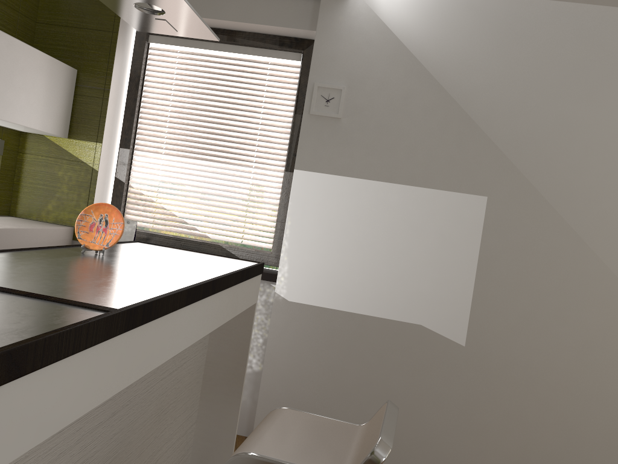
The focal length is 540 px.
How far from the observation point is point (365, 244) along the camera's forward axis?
3050 millimetres

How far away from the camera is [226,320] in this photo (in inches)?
81.5

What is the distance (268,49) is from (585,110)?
1.90 metres

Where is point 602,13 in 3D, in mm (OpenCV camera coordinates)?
(1574, -1172, 2874)

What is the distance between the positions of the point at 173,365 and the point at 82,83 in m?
2.09

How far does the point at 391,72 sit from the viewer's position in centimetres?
302

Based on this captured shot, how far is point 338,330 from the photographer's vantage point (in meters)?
3.08

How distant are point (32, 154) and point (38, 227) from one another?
0.65m

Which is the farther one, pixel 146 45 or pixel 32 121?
pixel 146 45

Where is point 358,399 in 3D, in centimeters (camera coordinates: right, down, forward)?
(29, 96, 307)

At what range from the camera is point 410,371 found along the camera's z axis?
3028mm

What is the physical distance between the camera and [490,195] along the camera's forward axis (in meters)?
2.96

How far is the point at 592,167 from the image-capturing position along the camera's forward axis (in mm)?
2892

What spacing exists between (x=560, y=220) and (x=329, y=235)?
1266 mm

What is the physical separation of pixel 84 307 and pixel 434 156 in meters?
2.28

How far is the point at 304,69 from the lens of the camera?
3.35 metres

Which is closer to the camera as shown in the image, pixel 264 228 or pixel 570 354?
pixel 570 354

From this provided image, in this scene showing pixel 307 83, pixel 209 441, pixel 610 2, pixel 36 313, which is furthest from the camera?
pixel 307 83

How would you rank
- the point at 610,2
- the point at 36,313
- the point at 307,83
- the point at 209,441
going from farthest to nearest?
1. the point at 307,83
2. the point at 610,2
3. the point at 209,441
4. the point at 36,313

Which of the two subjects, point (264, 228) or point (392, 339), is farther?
point (264, 228)

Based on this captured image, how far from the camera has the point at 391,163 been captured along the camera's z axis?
9.93 feet

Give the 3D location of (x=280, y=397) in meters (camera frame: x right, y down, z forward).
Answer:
(-0.17, 0.96, 3.12)

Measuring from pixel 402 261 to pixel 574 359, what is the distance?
1.07m
